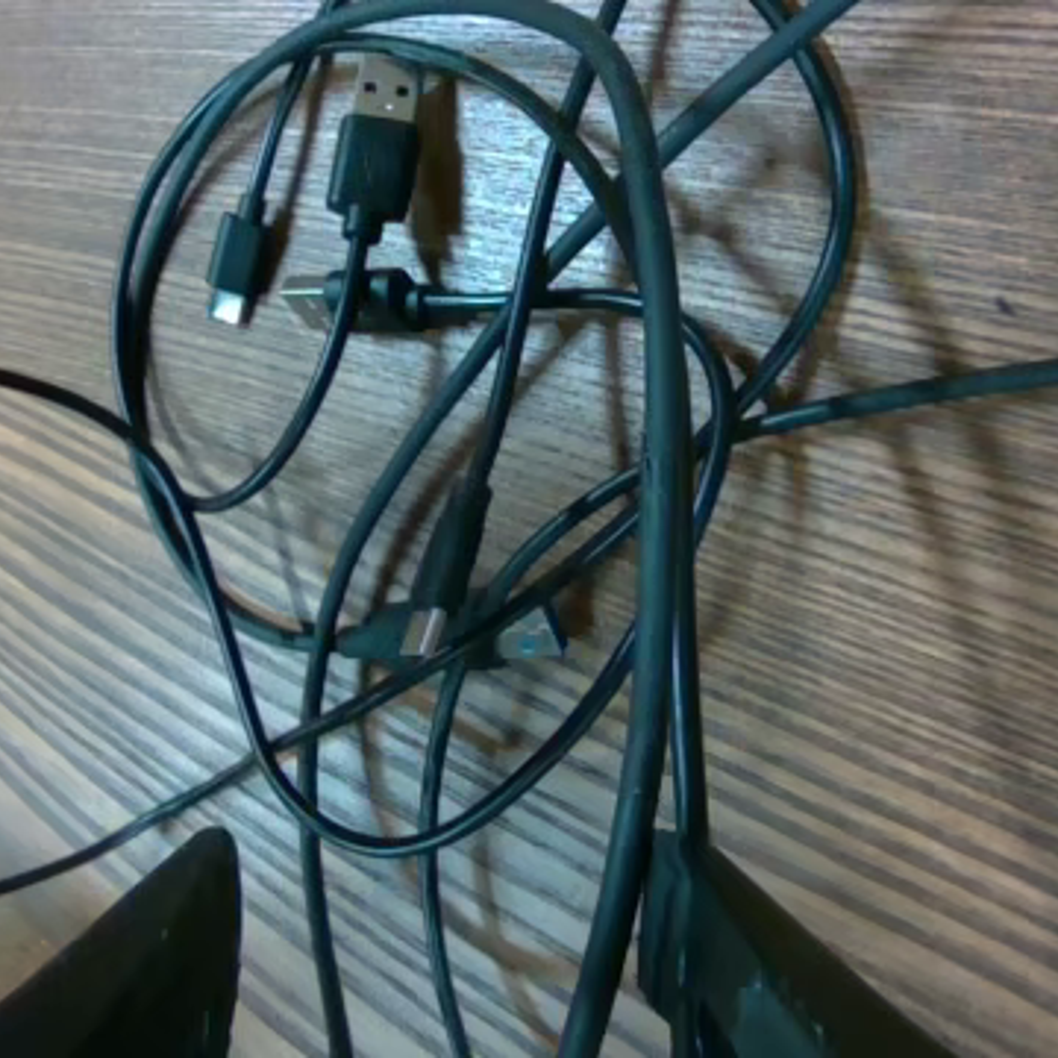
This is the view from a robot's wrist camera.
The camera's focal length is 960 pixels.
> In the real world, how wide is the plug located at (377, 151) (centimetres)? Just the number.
1.4
